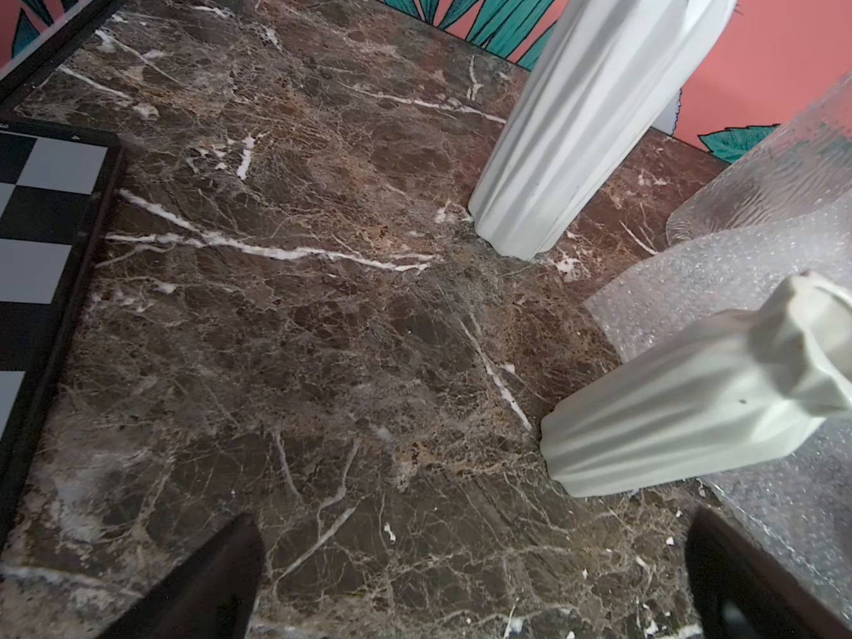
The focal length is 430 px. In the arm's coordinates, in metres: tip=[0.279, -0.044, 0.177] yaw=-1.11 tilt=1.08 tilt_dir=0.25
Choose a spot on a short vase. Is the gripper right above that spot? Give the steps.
Short vase: pixel (700, 396)
Going straight down, the gripper lands at: (357, 565)
Error right in the image ≈ 0.108 m
Error up in the image ≈ 0.051 m
Image right, in the arm's axes = (cos(yaw), sin(yaw)) = (cos(-1.11), sin(-1.11)) = (0.445, -0.896)
Image up, in the arm's axes = (-sin(yaw), cos(yaw)) = (0.896, 0.445)
Move = error right · image right + error up · image up = 0.108 · (0.445, -0.896) + 0.051 · (0.896, 0.445) = (0.094, -0.074) m
New position = tip + move = (0.279, -0.044) + (0.094, -0.074) = (0.373, -0.118) m
Distance to move = √(0.094² + (-0.074)²) = 0.120 m
Lined up (within 0.02 m)? 0.120 ≥ 0.02, so no
